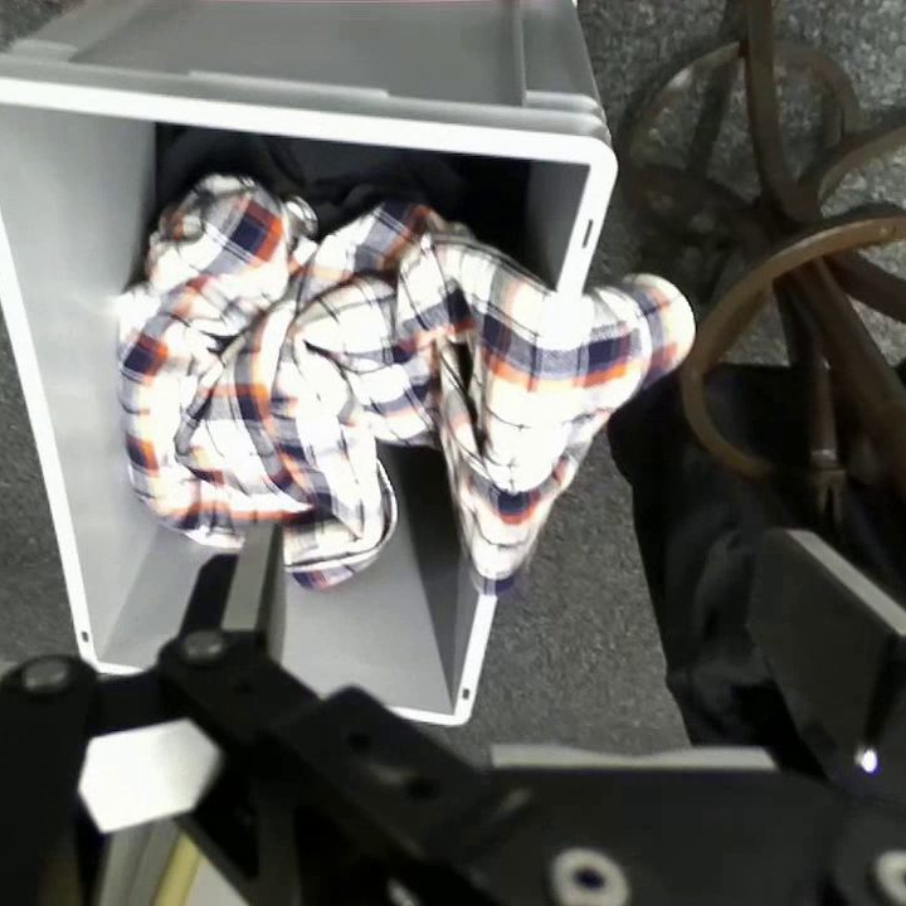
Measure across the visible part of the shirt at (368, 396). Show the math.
True size ≈ 43.0 cm
Endpoints: (121, 320), (579, 461)
Apparent size = sqrt((579 - 121)^2 + (461 - 320)^2) = 479 px
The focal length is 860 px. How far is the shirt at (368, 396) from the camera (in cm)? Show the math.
Distance = focal length * true size / apparent size = 860 * 43.0 / 479 = 77.2 cm
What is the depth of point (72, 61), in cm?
54.7
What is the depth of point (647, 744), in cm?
209.9
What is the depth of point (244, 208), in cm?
68.9
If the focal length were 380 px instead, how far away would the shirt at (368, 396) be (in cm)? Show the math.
Distance = focal length * true size / apparent size = 380 * 43.0 / 479 = 34.1 cm
